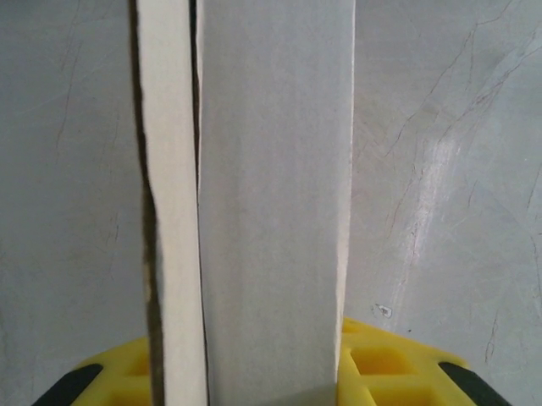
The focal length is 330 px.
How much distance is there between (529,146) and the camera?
210 mm

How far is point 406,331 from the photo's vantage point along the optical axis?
20.2cm

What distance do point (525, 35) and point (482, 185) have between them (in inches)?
3.98

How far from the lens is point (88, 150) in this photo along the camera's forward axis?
0.194 meters

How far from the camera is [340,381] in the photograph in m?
0.061

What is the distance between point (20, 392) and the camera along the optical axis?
0.618ft

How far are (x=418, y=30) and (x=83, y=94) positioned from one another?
0.210 metres

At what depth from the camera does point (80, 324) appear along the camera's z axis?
191 millimetres

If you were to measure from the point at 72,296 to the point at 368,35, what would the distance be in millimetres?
238

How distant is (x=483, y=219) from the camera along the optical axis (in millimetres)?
207

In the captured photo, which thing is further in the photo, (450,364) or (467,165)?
(467,165)

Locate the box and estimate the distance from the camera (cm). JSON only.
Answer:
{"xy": [271, 211], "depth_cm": 5.5}

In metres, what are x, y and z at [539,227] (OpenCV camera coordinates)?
(0.173, 0.015, 0.208)

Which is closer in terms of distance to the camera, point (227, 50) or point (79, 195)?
point (227, 50)

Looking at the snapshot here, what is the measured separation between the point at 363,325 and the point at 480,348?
0.176 m

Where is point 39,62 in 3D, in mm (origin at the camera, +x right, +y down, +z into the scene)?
(-134, -84, 194)

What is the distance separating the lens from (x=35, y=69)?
0.194m
